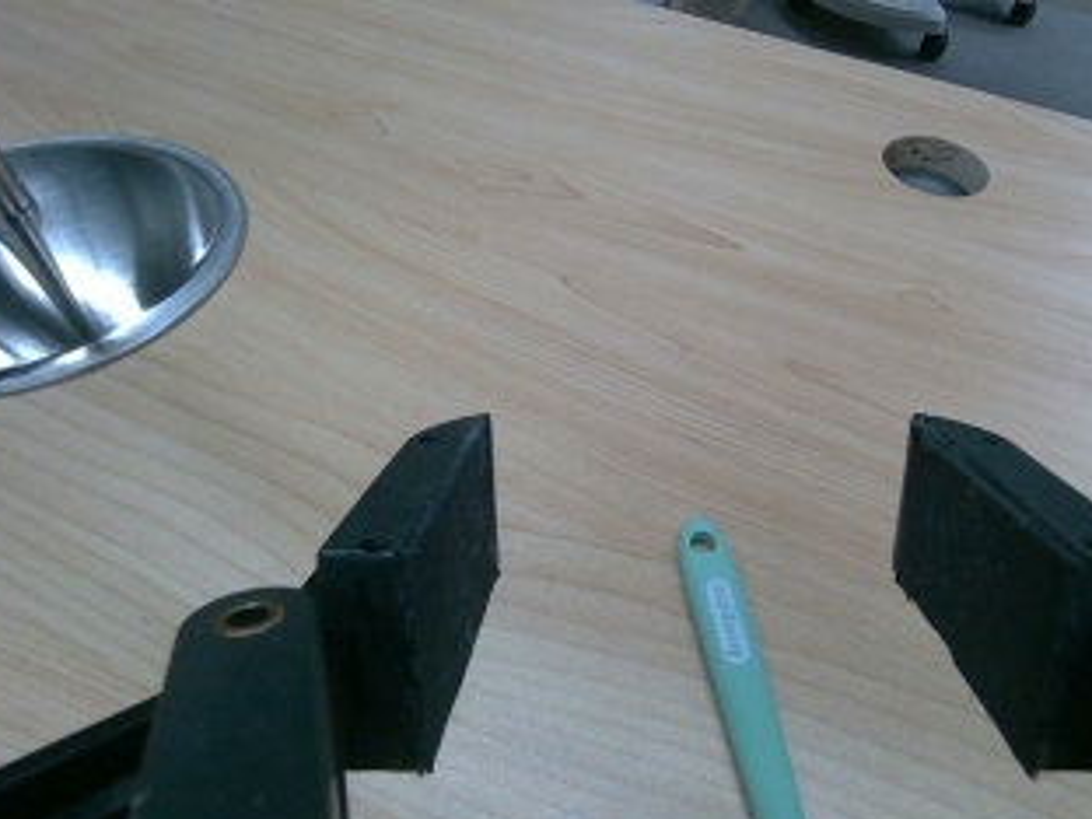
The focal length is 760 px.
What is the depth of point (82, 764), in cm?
6.3
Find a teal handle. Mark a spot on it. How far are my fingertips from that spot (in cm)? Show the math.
Where the fingertips would meet: pixel (695, 464), depth ≈ 11.2 cm
Teal handle: pixel (712, 575), depth ≈ 20.8 cm
Ahead = object depth - fingertip depth = 20.8 - 11.2 = 9.6 cm
Right of the fingertips ≈ 1.2 cm
Down from the fingertips ≈ 3.6 cm
Straight-line distance = √(ahead² + right² + down²) = √(9.6² + 1.2² + 3.6²) = 10.3 cm
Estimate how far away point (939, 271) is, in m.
0.306
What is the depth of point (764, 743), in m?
0.181
